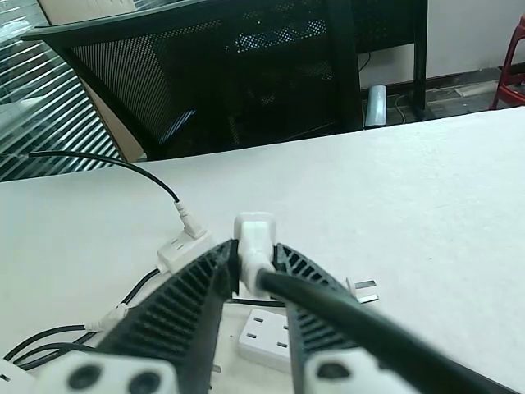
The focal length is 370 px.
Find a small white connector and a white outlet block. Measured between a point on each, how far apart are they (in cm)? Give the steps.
Small white connector: at (97, 324), depth ≈ 30.1 cm
White outlet block: at (263, 341), depth ≈ 24.4 cm
Difference in the image plane ≈ 13.6 cm
Depth difference = 30.1 − 24.4 = 5.7 cm
Straight-line distance = √(difference in the image plane² + depth difference²) = √(13.6² + 5.7²) = 14.7 cm
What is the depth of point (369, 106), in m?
0.804
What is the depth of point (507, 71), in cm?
167.0
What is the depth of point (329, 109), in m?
0.618
